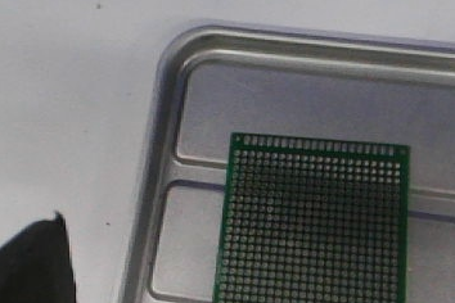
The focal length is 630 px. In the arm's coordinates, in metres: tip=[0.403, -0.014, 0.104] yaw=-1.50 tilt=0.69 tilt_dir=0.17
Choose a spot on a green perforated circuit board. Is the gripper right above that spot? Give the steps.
Green perforated circuit board: pixel (309, 288)
Going straight down, the gripper lands at: (298, 278)
Gap right in the picture ≈ 0.003 m
Gap up in the picture ≈ -0.003 m
Picture right, in the arm's axes = (cos(yaw), sin(yaw)) = (cos(-1.50), sin(-1.50)) = (0.071, -0.997)
Picture up, in the arm's axes = (-sin(yaw), cos(yaw)) = (0.997, 0.071)
Move = gap right × picture right + gap up × picture up = 0.003 × (0.071, -0.997) + (-0.003) × (0.997, 0.071) = (-0.003, -0.003) m
Goal = tip + move = (0.403, -0.014) + (-0.003, -0.003) = (0.400, -0.017) m
Length of the move = √((-0.003)² + (-0.003)²) = 0.004 m
Lined up (within 0.02 m)? 0.004 < 0.02, so yes
